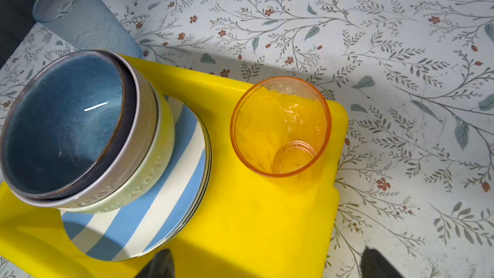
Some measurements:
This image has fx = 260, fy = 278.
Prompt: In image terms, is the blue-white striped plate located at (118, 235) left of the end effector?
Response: yep

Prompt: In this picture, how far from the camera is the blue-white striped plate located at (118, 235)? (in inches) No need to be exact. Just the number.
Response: 12

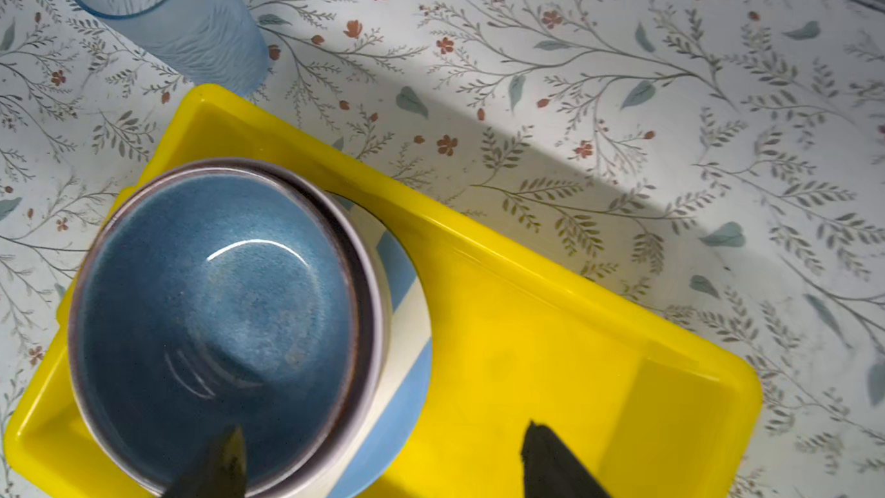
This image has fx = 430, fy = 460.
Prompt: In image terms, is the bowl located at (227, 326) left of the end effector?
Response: yep

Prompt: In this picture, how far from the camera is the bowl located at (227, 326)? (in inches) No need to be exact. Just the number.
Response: 10

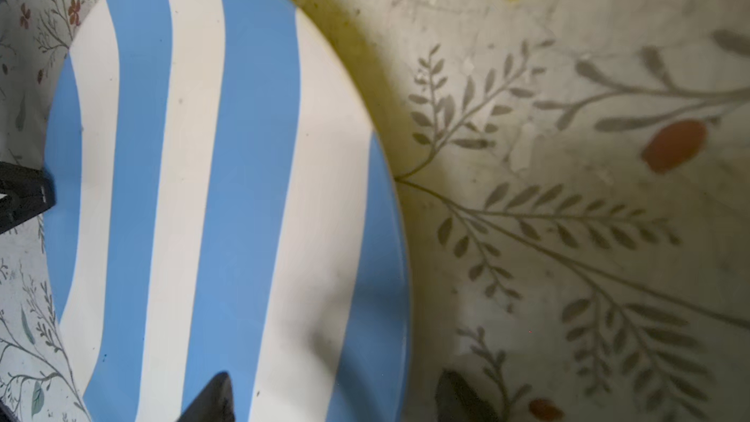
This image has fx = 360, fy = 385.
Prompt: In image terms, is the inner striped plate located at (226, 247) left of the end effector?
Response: yep

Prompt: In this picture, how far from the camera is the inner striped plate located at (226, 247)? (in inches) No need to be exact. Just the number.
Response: 5

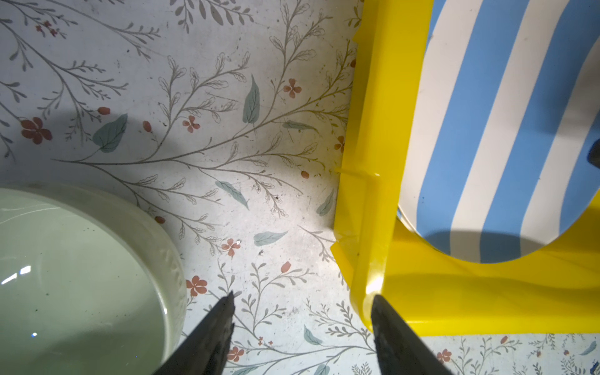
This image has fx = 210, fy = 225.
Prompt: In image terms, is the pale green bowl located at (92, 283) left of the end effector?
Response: yep

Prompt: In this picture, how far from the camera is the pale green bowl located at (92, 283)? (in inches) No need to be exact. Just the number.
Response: 7

